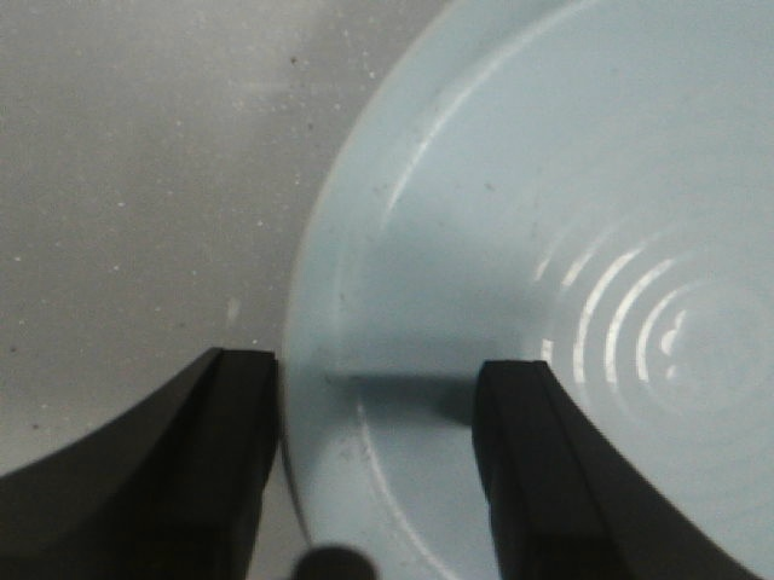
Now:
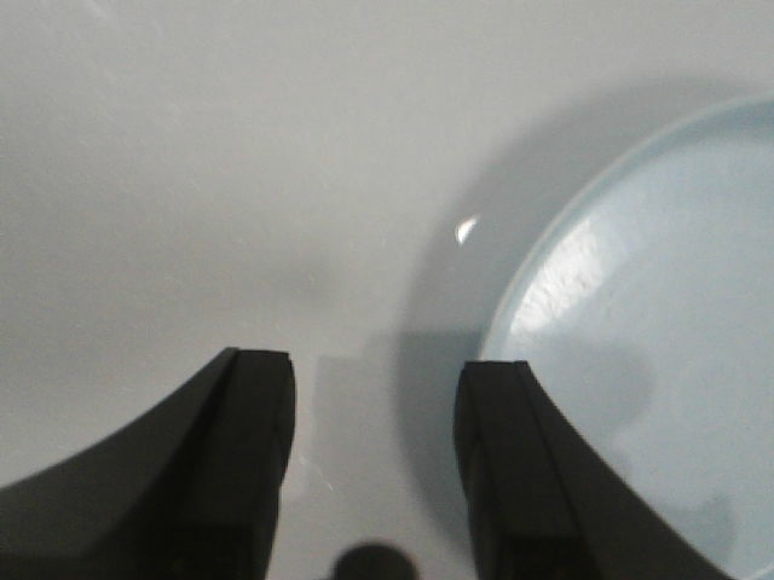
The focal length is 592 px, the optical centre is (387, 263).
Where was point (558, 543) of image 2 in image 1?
on the gripper
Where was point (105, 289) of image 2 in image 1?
out of view
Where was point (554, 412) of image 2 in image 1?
on the gripper
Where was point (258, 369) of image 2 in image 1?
on the gripper
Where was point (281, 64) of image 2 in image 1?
out of view
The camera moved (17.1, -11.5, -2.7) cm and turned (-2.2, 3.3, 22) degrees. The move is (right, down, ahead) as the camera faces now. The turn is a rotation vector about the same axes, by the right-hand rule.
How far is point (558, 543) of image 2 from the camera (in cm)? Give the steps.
Match in image 1: it moves with the camera, so can't triangulate
Depth ≈ 7.1 cm
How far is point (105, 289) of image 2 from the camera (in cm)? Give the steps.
Match in image 1: out of view, so can't triangulate
Depth ≈ 15.1 cm
